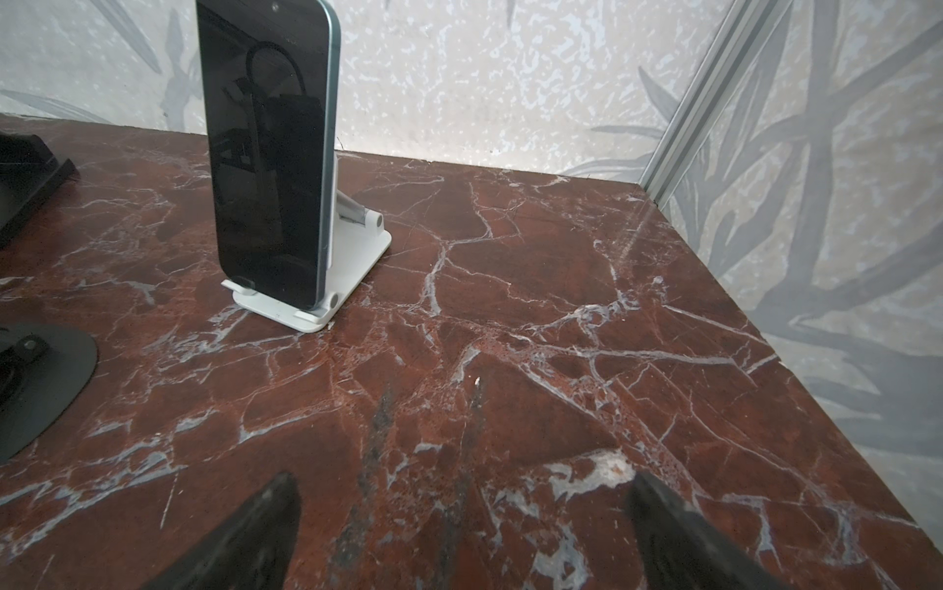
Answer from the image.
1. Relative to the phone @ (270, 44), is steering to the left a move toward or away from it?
Toward.
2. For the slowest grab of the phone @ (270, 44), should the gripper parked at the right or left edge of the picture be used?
Right.
